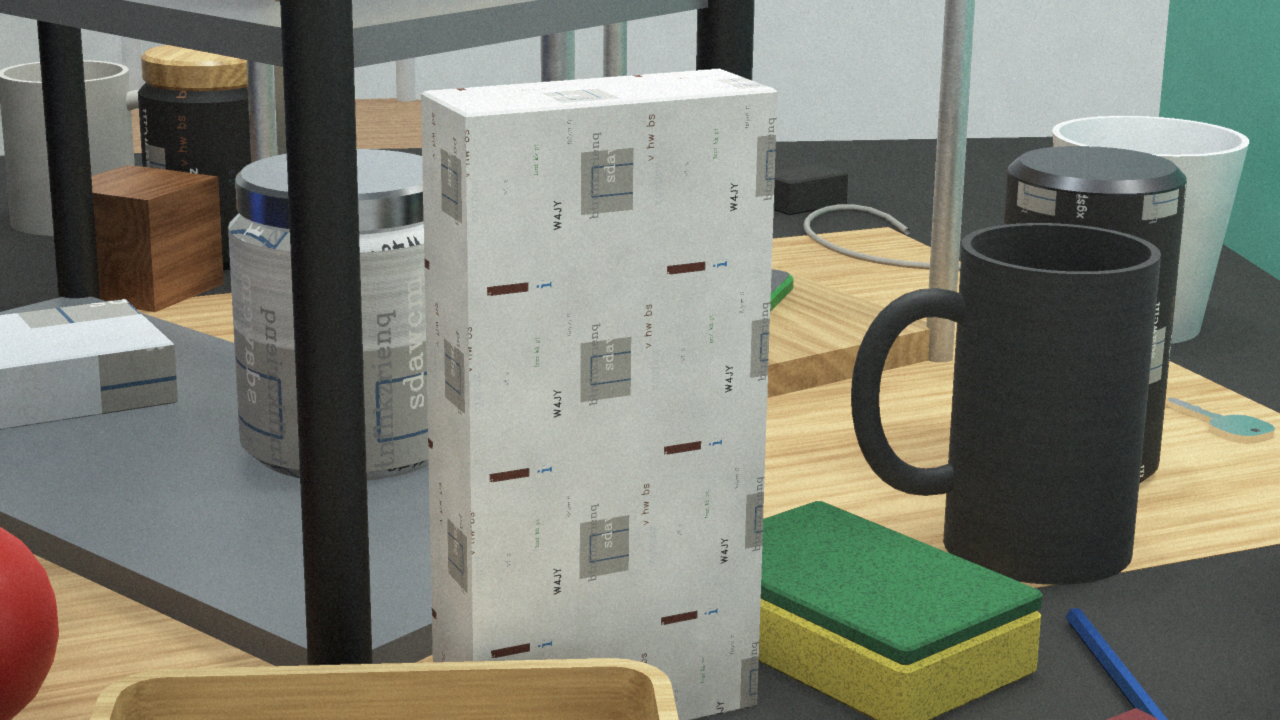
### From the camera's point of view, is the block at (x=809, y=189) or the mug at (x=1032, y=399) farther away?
the block

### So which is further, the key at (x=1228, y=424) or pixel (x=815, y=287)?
pixel (x=815, y=287)

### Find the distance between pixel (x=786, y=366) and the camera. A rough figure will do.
893 mm

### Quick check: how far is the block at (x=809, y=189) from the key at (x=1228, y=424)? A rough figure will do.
392 mm

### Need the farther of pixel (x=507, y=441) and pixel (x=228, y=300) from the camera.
pixel (x=228, y=300)

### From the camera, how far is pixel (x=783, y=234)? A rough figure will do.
1155 mm

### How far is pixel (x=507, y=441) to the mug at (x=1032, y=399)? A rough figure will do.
212 mm

